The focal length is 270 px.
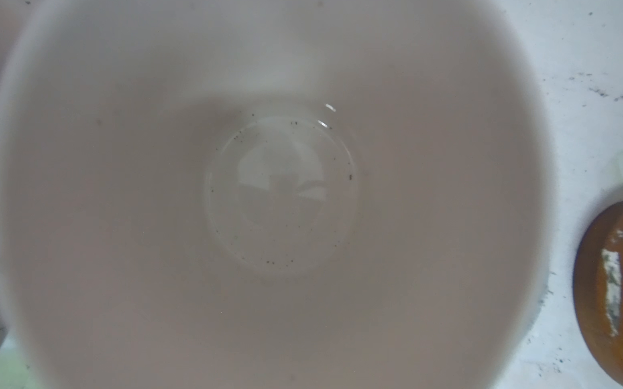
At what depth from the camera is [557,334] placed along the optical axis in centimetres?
16.4

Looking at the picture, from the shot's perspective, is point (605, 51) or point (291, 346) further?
point (605, 51)

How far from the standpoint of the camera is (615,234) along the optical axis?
164mm

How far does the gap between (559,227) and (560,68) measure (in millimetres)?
95

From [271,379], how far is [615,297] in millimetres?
199

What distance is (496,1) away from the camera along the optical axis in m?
0.176

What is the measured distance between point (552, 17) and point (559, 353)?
0.194m

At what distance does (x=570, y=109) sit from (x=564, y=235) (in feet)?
0.246

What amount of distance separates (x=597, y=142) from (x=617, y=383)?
134 mm

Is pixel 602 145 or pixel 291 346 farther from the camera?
pixel 602 145

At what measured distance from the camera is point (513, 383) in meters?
0.155

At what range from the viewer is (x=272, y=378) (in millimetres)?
65

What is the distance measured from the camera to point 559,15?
7.36 inches

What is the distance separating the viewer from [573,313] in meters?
0.167

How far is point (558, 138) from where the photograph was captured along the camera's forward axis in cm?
17.7

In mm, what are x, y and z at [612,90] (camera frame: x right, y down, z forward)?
(196, -64, 190)

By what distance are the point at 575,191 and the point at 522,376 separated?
108 millimetres

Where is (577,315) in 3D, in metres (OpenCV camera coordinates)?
(0.153, 0.065, 0.167)

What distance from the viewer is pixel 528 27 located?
0.181 m

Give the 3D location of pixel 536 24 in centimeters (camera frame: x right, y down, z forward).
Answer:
(14.3, -10.1, 18.2)
